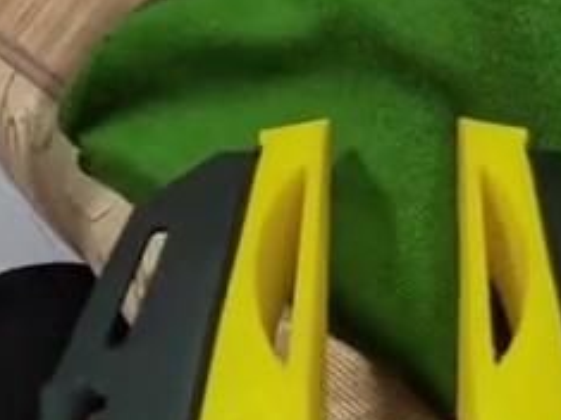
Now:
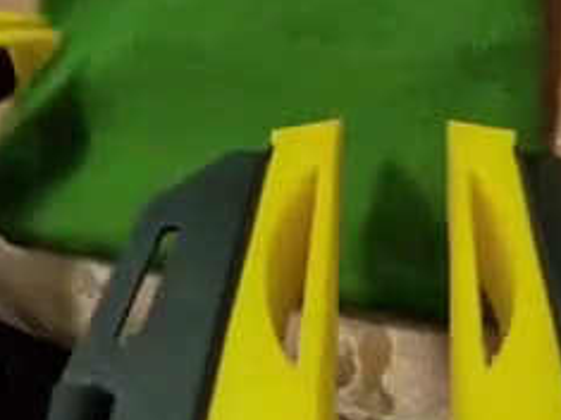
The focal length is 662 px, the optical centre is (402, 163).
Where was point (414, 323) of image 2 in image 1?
out of view
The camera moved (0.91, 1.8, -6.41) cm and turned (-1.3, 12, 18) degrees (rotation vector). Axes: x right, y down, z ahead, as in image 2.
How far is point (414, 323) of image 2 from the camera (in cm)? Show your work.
Same point in image 1: out of view, so can't triangulate
Depth ≈ 21.6 cm
